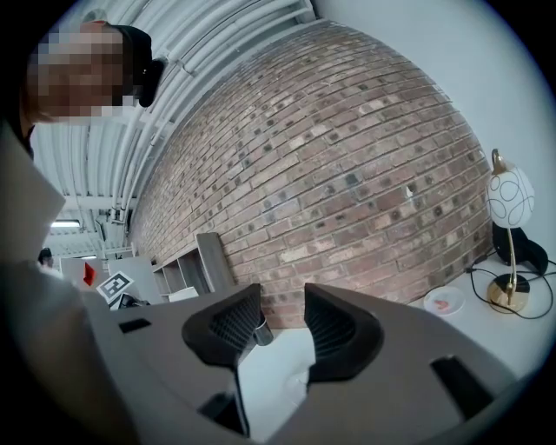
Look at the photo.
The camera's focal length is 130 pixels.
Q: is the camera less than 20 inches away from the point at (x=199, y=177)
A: No.
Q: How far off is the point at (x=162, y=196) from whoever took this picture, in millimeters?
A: 1019 millimeters.
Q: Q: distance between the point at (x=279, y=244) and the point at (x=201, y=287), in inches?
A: 23.4 inches.
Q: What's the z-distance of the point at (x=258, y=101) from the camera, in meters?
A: 0.561 meters.
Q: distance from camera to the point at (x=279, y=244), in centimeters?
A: 53.3 centimeters.
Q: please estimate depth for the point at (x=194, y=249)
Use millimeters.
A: 578 millimeters.
